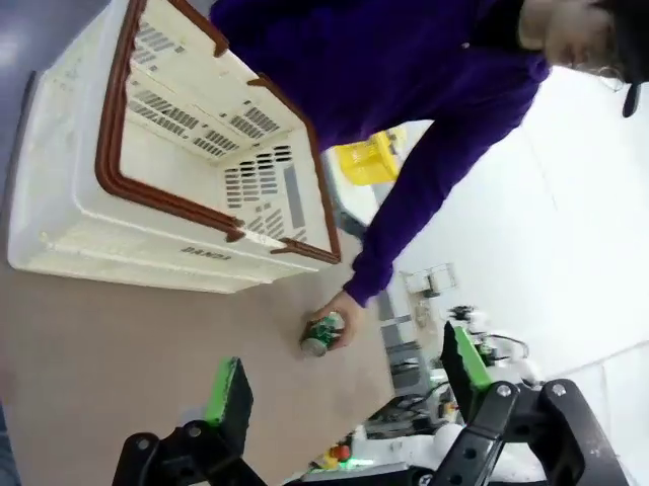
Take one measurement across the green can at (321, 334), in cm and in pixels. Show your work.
Actual size ~ 5.9 cm
Edges: (310, 326), (333, 342)
Size in the image = sqrt((333 - 310)**2 + (342 - 326)**2) = 28 px
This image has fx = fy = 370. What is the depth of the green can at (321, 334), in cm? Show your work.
Distance = focal length * actual size / size in the image = 370 * 5.9 / 28 = 78.0 cm
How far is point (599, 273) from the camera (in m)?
3.330
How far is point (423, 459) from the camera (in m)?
0.942
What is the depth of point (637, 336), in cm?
302.6
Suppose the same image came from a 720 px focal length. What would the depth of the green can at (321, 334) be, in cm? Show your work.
Distance = focal length * actual size / size in the image = 720 * 5.9 / 28 = 151.7 cm
